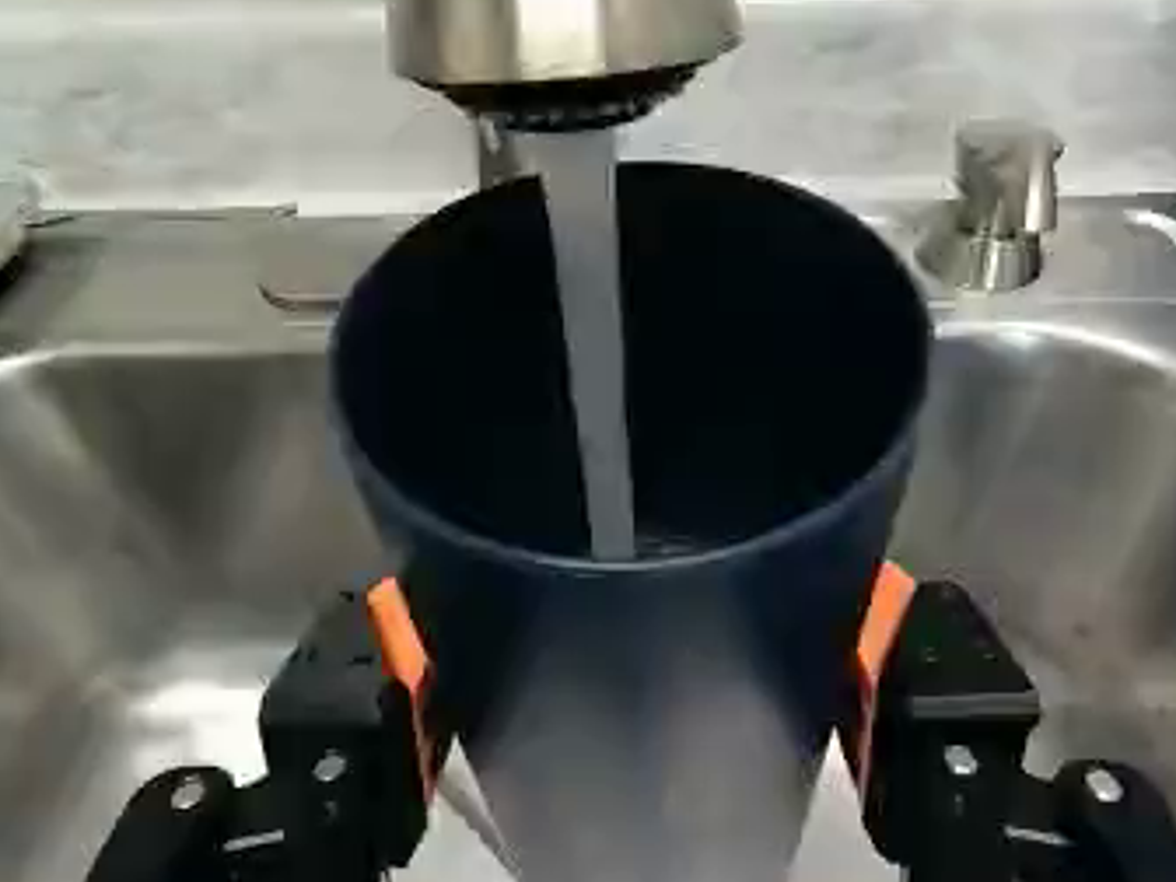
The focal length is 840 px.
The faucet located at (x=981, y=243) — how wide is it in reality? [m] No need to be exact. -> The faucet located at (x=981, y=243): about 0.04 m.
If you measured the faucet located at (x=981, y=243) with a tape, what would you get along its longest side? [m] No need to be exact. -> Around 0.07 m, longest side.
